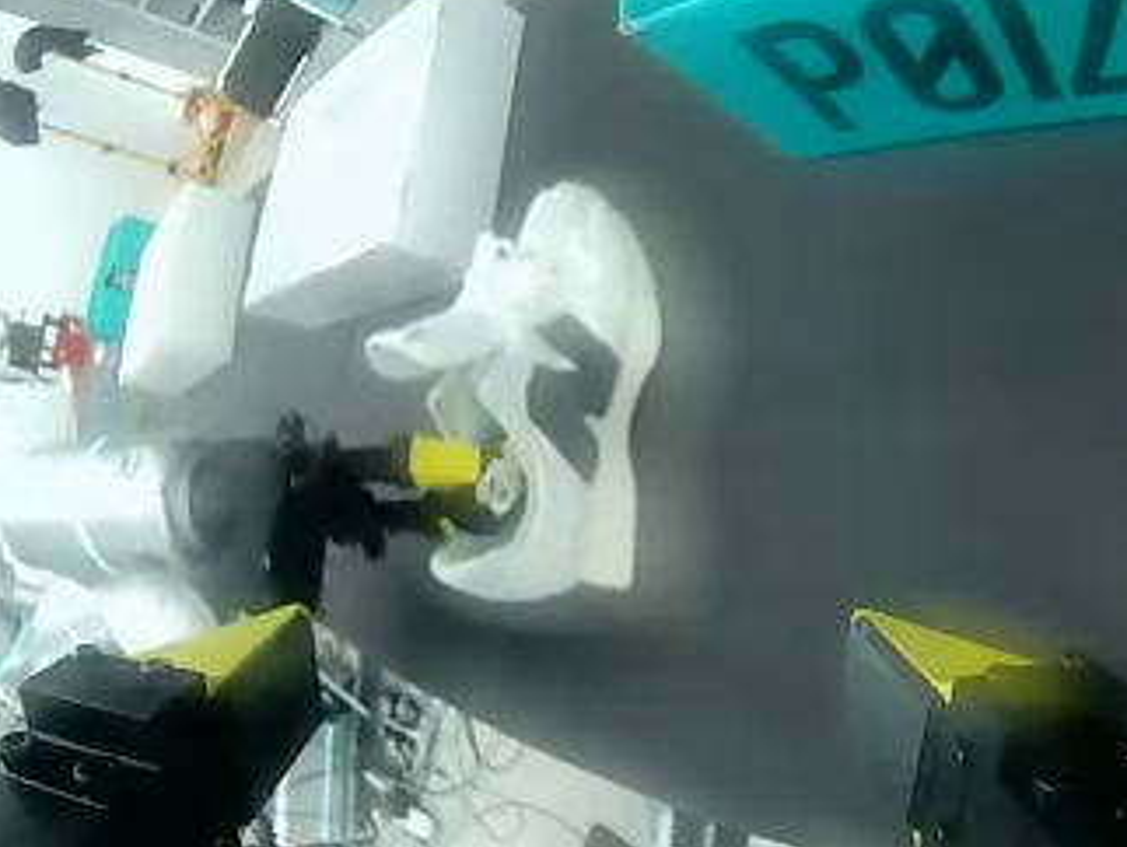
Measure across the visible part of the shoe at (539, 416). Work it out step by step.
True size ~ 24.2 cm
Opposite edges: (486, 239), (592, 587)
Apparent size = sqrt((592 - 486)**2 + (587 - 239)**2) = 364 px
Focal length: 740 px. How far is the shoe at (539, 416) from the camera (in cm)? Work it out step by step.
Distance from the camera = focal length * true size / apparent size = 740 * 24.2 / 364 = 49.2 cm
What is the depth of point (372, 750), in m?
1.866
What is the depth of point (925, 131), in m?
0.367
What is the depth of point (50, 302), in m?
3.454
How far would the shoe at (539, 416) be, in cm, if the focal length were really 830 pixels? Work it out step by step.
Distance from the camera = focal length * true size / apparent size = 830 * 24.2 / 364 = 55.2 cm
